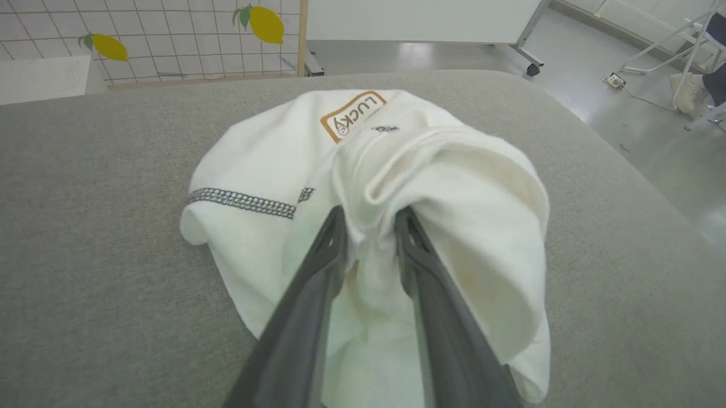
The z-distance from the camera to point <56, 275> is 132 millimeters.
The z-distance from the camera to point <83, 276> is 135 millimeters.
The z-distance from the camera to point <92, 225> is 151 millimeters.
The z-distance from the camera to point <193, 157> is 195 millimeters.
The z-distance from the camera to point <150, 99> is 229 millimeters.
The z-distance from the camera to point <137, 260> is 146 millimeters.
